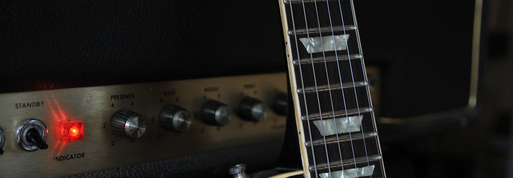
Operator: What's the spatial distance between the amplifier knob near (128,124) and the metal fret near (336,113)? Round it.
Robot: Just about 0.15 meters.
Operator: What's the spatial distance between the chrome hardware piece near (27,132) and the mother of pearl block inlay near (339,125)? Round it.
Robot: Just about 0.21 meters.
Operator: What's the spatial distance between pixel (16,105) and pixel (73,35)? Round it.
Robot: Just about 0.06 meters.
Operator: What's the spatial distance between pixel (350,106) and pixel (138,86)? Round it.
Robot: Just about 0.15 meters.
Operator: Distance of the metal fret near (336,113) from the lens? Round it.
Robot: Roughly 0.45 meters.
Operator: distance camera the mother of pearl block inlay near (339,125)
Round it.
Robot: About 0.45 meters.
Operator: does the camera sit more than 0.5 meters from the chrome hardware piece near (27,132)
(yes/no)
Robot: no
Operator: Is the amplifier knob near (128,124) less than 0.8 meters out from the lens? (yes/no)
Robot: yes
